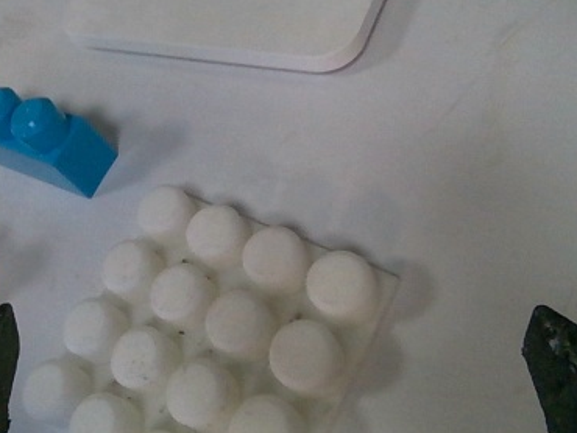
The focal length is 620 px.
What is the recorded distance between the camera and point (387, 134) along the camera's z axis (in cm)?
30.8

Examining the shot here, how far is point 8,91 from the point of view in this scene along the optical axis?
323mm

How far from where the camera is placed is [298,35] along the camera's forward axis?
0.331 metres

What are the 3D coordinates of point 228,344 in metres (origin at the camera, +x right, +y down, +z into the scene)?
(-0.024, 0.051, 0.250)

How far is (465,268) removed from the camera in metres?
0.266

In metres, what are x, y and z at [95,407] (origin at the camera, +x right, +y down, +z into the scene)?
(-0.079, 0.079, 0.252)

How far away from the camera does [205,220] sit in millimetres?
283

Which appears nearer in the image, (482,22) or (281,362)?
(281,362)

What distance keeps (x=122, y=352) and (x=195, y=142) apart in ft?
0.420

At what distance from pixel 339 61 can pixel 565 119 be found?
0.355 ft

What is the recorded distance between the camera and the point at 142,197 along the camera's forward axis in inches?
13.09

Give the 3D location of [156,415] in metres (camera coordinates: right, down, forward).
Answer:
(-0.054, 0.081, 0.253)

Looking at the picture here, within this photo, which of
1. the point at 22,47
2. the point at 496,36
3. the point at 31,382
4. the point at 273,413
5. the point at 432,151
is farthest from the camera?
the point at 22,47

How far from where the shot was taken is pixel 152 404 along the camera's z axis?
0.838 ft

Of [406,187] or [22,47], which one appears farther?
[22,47]

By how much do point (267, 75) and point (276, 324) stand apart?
15.4 centimetres

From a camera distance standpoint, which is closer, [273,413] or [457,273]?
[273,413]

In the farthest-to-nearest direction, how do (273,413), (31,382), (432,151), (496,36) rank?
1. (496,36)
2. (432,151)
3. (31,382)
4. (273,413)

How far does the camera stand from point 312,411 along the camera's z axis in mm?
244

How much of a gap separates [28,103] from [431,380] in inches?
9.17

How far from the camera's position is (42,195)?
1.167 ft

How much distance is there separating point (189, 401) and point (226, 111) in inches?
6.55

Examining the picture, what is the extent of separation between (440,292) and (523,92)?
0.105 meters
